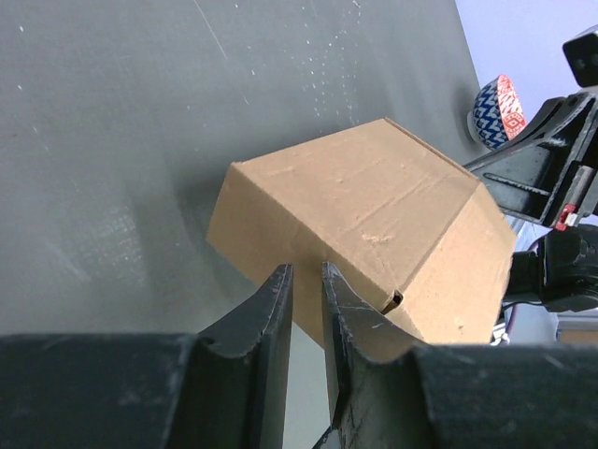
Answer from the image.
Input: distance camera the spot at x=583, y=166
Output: 260 millimetres
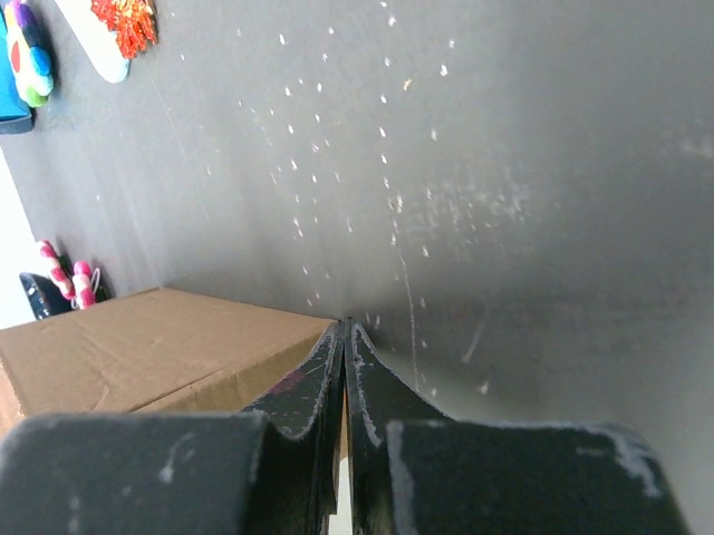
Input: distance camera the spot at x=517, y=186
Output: 96 millimetres
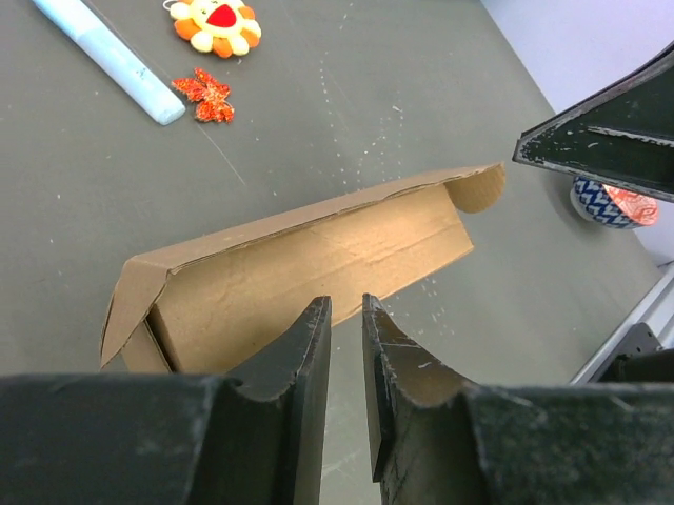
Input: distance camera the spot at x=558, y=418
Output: 32 millimetres
